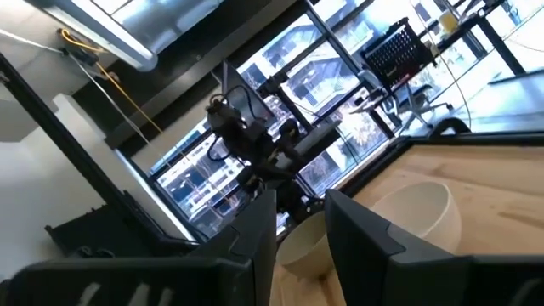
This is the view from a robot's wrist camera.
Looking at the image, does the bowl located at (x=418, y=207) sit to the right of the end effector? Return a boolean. true
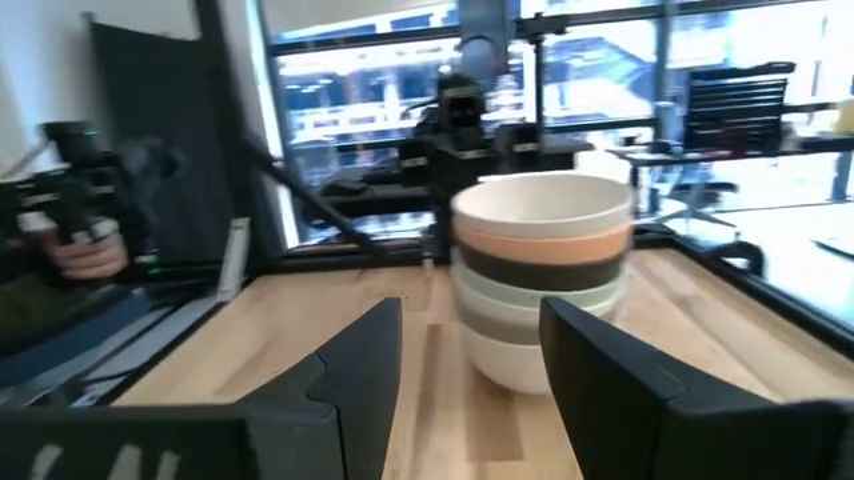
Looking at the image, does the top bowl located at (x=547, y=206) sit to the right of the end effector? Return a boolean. true
